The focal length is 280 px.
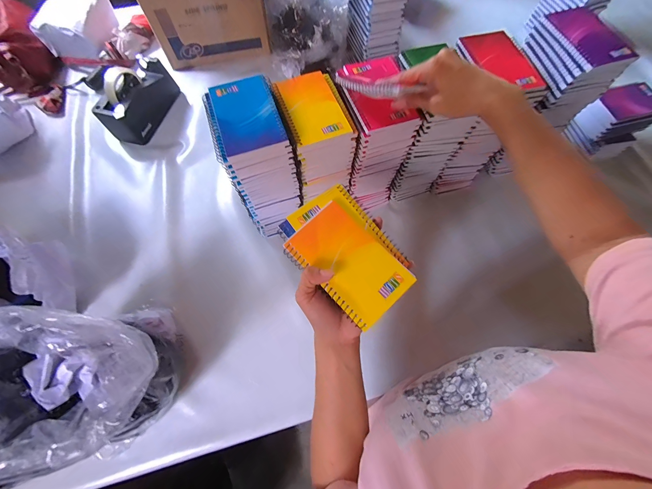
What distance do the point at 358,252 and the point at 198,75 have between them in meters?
0.758

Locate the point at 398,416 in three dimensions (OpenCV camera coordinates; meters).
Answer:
(0.068, 0.161, 0.261)

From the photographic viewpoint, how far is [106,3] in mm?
740

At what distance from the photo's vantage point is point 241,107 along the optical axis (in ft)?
1.257

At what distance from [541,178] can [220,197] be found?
0.562 m

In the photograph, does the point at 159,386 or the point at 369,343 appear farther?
the point at 369,343

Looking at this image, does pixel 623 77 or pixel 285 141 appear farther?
pixel 623 77

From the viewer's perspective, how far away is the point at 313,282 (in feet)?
0.953

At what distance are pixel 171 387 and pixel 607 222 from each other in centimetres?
57.6

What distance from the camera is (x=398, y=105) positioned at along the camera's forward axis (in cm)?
36.3

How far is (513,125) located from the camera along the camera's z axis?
0.303m

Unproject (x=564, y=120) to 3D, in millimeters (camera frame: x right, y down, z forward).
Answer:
(445, -231, 521)

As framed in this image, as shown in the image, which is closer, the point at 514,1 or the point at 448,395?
the point at 448,395

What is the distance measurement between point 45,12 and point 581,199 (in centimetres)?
114.0

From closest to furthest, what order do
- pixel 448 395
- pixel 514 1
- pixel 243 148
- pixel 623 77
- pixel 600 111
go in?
pixel 448 395, pixel 243 148, pixel 600 111, pixel 623 77, pixel 514 1

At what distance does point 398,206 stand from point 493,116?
1.035 feet

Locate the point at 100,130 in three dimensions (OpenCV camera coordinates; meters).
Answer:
(-0.566, -0.285, 0.701)

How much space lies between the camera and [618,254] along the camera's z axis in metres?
0.261

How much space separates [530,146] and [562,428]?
26.4cm

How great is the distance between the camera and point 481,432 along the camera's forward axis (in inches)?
8.77

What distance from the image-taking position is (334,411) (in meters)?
0.309

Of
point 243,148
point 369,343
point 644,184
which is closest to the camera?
point 243,148

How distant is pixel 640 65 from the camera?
0.744m
